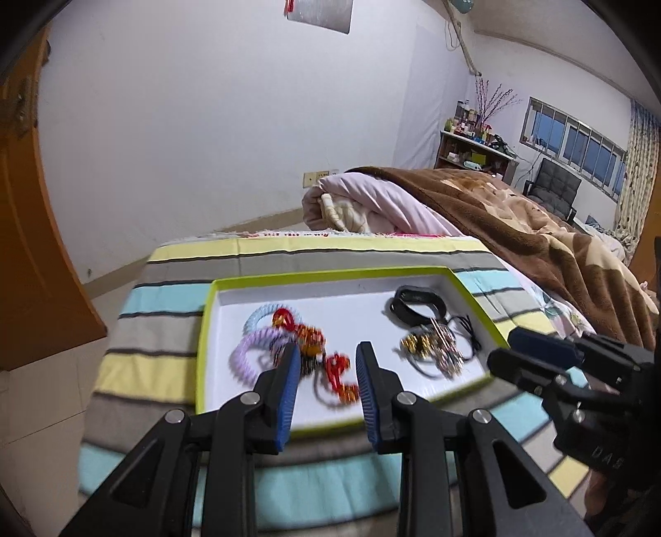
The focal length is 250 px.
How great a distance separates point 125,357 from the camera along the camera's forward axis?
0.594ft

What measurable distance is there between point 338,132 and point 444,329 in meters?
1.405

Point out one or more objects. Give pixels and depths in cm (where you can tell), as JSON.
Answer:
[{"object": "brown blanket", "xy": [517, 231], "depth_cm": 56.1}, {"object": "rolled pink quilt", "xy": [364, 207], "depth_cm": 61.9}, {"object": "dark bead bracelet", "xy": [308, 351]}, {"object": "black wristband", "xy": [417, 308]}, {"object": "light-blue spiral hair tie", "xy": [258, 316]}]

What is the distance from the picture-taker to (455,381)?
0.207 meters

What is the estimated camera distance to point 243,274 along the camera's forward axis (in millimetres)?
298

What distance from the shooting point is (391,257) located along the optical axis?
1.181 ft

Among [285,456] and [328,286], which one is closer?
[285,456]

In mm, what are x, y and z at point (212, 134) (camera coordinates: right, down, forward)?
(-497, -650, 886)

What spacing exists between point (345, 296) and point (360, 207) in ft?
1.323

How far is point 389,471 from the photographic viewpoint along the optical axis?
14.5cm

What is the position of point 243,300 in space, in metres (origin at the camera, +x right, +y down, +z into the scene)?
(-0.086, 0.017, 0.255)

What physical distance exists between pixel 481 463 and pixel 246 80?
4.195ft

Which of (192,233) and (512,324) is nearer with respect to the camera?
(512,324)

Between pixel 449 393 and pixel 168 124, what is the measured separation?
46.60 inches

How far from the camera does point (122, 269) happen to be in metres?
0.893

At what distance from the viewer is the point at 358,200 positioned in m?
0.620

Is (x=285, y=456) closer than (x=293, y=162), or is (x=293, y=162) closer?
(x=285, y=456)

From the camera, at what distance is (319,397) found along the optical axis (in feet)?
0.617
